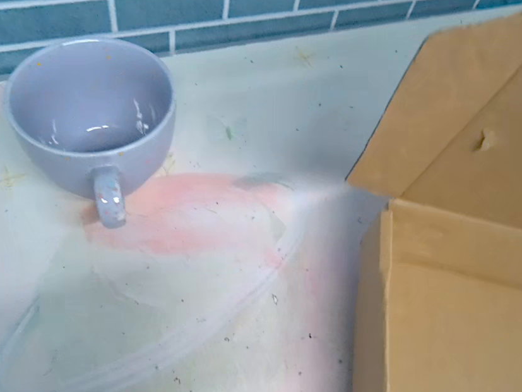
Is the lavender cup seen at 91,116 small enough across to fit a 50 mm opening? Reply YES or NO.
NO.
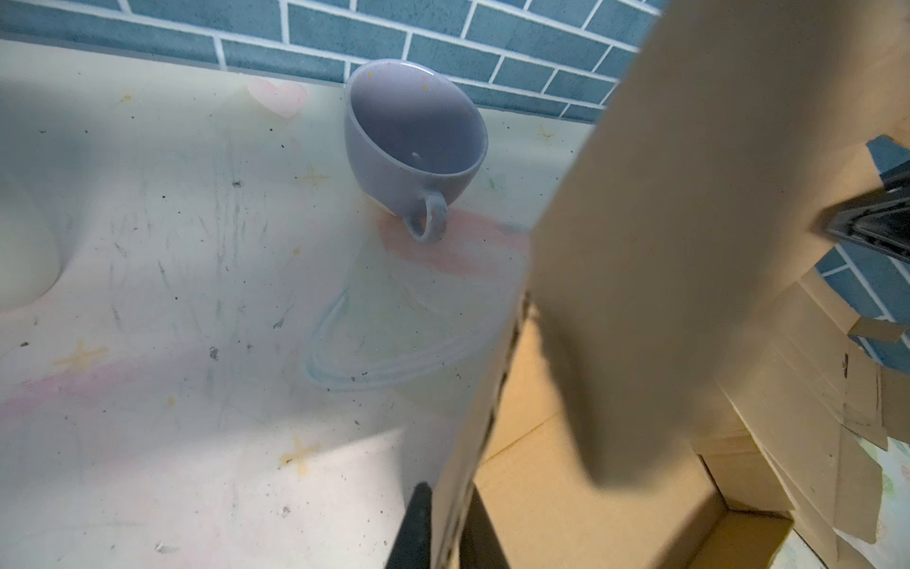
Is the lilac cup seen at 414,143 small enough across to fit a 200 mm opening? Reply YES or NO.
YES.
